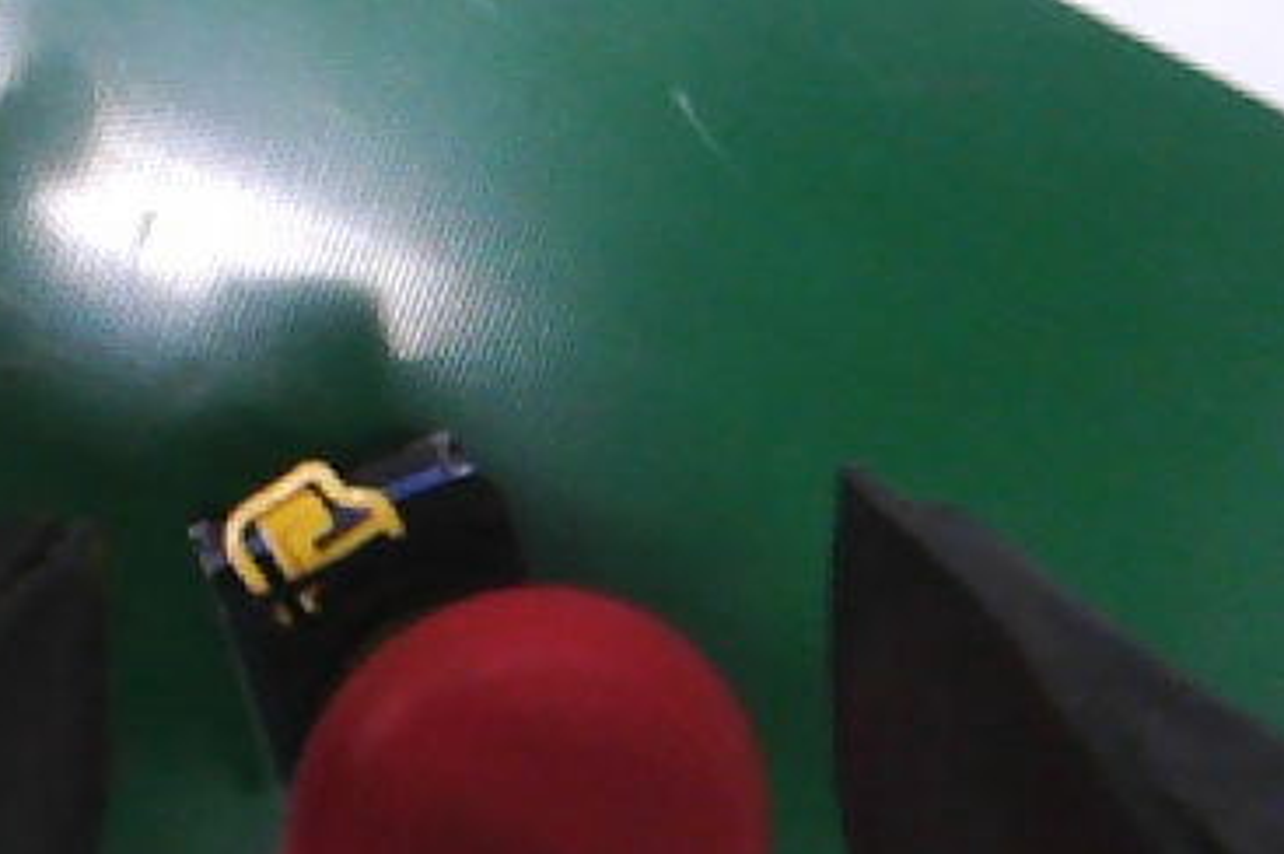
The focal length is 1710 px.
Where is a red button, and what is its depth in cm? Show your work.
Location: (530, 785)
Endpoints: (285, 843), (771, 843)
Apparent span = 771 - 285 = 486 px
Actual span: about 4.4 cm
Depth = focal length * actual span / apparent span = 1710 * 4.4 / 486 = 15.5 cm
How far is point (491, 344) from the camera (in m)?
0.20
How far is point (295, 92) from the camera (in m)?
0.20
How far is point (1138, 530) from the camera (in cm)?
22.9
